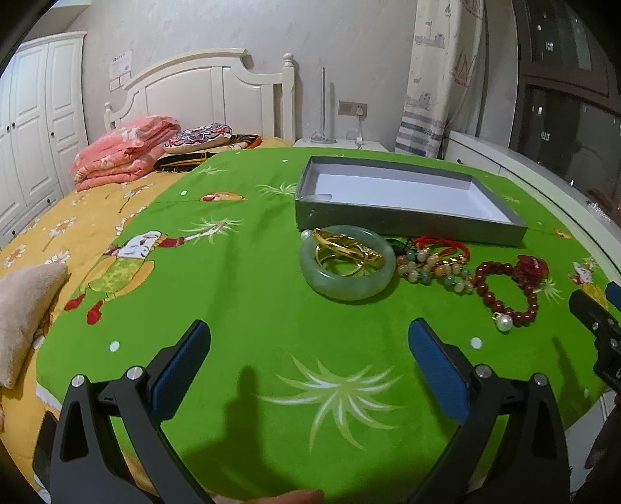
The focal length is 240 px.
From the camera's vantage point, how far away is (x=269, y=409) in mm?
109

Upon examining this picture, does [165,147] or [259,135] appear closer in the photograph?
[165,147]

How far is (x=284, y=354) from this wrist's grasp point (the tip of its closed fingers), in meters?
0.031

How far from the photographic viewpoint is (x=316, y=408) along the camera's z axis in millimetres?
110

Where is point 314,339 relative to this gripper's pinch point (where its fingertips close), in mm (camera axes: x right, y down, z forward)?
(3, 19, 15)

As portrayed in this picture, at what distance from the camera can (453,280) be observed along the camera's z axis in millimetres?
171

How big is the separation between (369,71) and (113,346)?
1.575 m

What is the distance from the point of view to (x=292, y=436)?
9.7 centimetres

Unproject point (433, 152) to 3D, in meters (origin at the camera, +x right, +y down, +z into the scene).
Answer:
(0.542, -0.449, 0.882)

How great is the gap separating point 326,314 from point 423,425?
0.099 meters

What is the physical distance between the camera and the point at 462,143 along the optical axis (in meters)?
0.715

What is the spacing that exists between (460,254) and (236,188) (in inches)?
11.97

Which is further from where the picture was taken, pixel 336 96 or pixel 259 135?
pixel 259 135

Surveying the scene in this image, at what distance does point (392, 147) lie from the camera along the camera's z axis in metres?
1.360

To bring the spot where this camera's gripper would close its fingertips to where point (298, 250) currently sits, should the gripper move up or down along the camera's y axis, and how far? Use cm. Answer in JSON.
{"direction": "up", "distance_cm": 3.9}

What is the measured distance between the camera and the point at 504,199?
0.344 metres

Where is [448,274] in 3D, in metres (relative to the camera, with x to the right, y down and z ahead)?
(0.116, 0.016, 0.177)

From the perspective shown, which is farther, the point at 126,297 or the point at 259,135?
the point at 259,135

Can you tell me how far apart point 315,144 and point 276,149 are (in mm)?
780

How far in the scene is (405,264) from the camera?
0.192m

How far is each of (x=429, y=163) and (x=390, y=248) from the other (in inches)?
15.90

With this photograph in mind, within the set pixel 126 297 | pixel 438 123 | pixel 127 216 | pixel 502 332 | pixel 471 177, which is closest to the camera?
pixel 502 332

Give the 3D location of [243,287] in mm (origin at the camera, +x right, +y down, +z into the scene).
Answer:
(-51, 25, 181)

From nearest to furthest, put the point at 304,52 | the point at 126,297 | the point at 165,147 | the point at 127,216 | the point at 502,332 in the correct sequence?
the point at 502,332, the point at 126,297, the point at 127,216, the point at 165,147, the point at 304,52

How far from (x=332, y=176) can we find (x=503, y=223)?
0.839 ft

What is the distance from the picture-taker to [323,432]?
0.324 feet

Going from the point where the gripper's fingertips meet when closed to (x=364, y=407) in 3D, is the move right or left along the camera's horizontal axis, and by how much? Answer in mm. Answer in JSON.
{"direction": "right", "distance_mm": 30}
